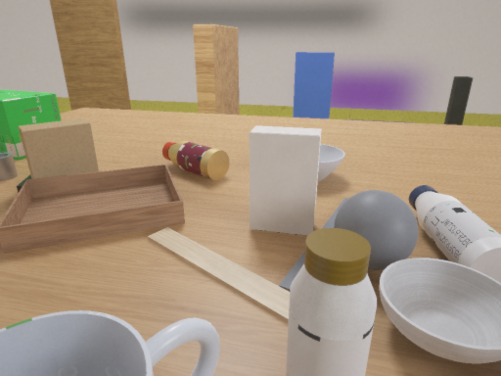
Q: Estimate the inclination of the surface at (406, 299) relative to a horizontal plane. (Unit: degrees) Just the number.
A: 39
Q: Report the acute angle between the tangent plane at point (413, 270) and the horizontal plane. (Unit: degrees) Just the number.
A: 71
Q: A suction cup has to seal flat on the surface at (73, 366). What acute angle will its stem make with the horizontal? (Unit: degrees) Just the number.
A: 2
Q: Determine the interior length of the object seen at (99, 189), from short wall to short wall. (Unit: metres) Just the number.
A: 0.17
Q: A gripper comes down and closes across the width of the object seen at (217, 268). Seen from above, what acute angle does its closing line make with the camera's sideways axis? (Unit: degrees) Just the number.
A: 49
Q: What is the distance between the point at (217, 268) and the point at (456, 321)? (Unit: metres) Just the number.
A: 0.18
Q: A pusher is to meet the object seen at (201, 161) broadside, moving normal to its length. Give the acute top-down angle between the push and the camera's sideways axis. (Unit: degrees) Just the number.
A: 49
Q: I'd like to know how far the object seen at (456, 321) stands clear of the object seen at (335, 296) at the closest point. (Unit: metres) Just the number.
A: 0.03
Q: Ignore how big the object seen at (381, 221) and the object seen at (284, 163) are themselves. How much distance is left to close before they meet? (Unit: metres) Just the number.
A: 0.03
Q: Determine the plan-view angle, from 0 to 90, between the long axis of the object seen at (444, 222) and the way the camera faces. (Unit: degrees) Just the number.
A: 2
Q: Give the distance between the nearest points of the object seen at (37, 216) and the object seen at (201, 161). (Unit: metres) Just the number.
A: 0.03
